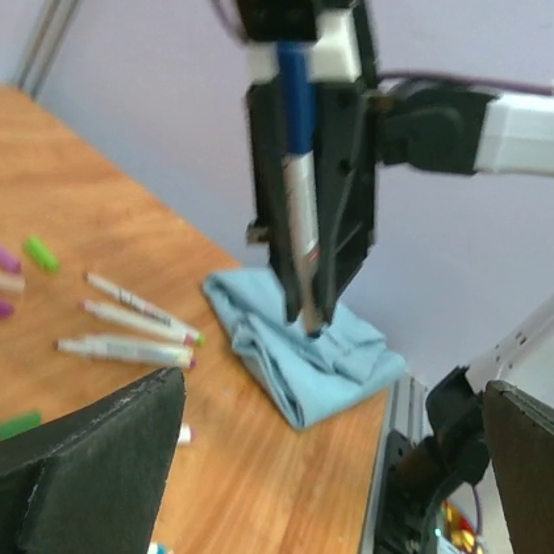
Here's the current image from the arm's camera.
To center on the green cap @ 45,259, the arm must translate left.
To center on the white marker @ 107,312, the arm must translate left.
The gripper's remaining advance to be level with the green cap @ 45,259 is 26.3cm.
The white marker @ 107,312 lies ahead of the gripper tips, along the gripper axis, by 22.5cm.
